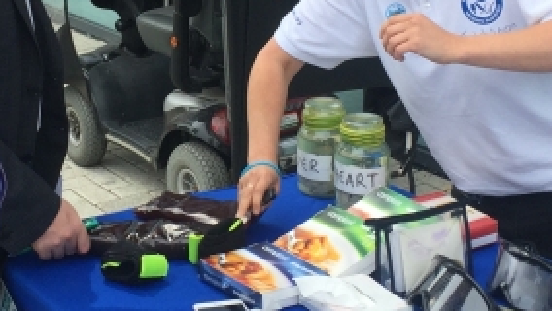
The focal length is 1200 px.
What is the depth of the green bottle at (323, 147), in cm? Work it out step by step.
Opposite edges: (324, 97), (312, 197)
Real size ≈ 22.2 cm
Apparent size = sqrt((324 - 312)^2 + (197 - 97)^2) = 101 px
Depth = focal length * real size / apparent size = 1200 * 22.2 / 101 = 263.8 cm
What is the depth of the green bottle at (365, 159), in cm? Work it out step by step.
Opposite edges: (350, 113), (350, 206)
Real size ≈ 19.2 cm
Apparent size = 206 - 113 = 93 px
Depth = focal length * real size / apparent size = 1200 * 19.2 / 93 = 247.7 cm
